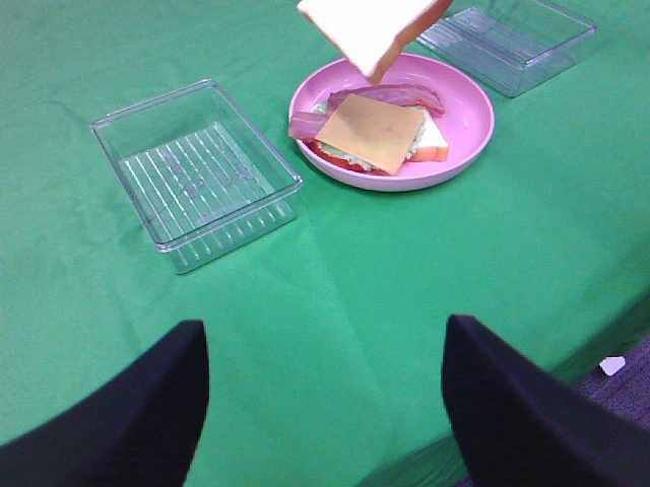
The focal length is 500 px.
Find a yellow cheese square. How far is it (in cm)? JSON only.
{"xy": [376, 131], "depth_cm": 49.7}
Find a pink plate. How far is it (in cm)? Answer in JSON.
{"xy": [465, 124], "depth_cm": 53.8}
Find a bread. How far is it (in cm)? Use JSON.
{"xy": [371, 30], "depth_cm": 38.2}
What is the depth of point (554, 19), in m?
0.62
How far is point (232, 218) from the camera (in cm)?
41.5
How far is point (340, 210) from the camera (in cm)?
47.5
